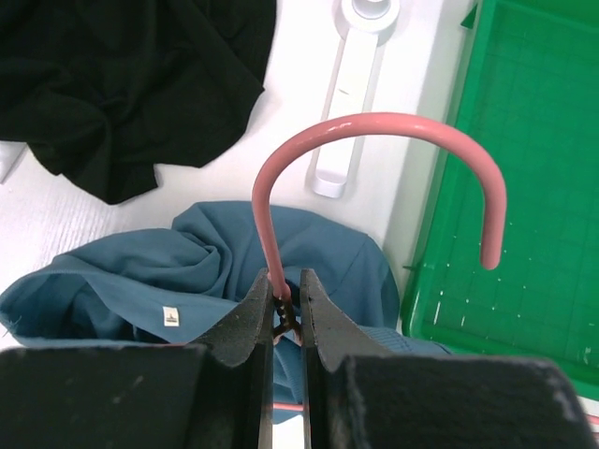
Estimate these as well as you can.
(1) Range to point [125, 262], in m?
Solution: 0.272
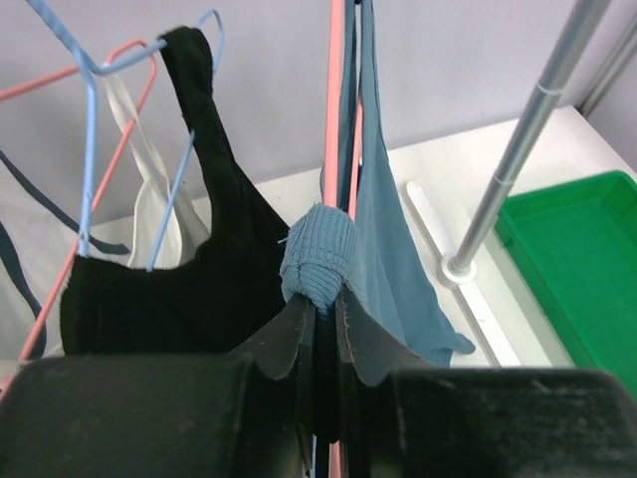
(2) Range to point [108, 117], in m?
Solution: 0.551
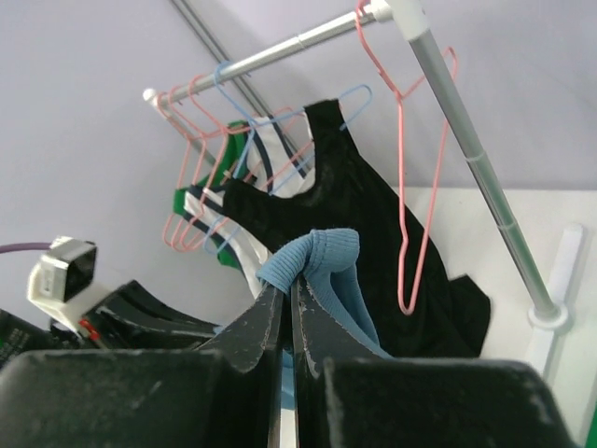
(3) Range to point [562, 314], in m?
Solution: 0.562
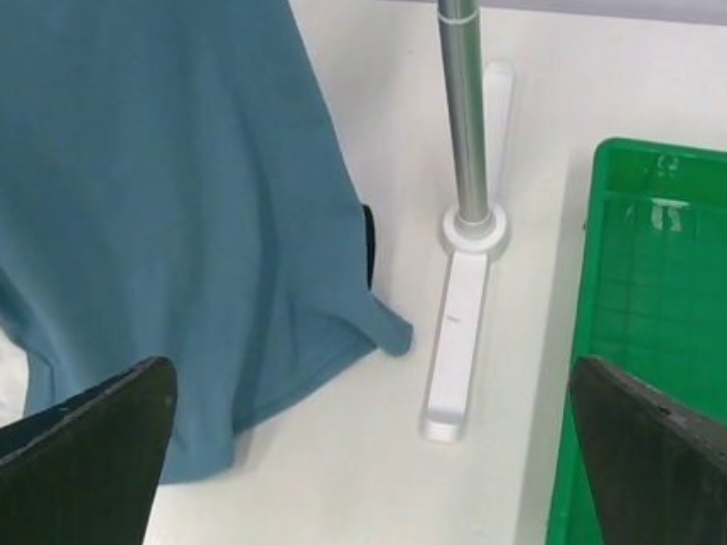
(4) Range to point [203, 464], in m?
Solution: 0.509
